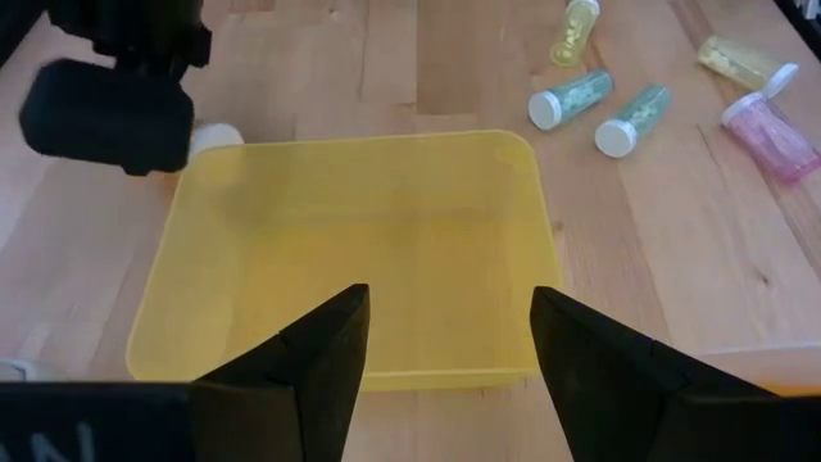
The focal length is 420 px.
From the wrist camera view, how far is the blue-green vial at (557, 104) from the fingertips? -> Approximately 23.3 cm
Give the horizontal offset in the image from the fingertips to the white cap at (617, 136). -> Right 12.8 cm
By how much should the gripper move forward to bring its tips level with the yellow plastic bin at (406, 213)? -> Approximately 16.7 cm
Operator question: is the yellow plastic bin to the gripper's left in this view? Return a boolean. -> True
How far to the side of the end effector does the pink vial at (753, 119) lie? -> Right 22.2 cm
Distance the end effector must still advance to draw level with the white cap at (617, 136)? -> Approximately 19.3 cm
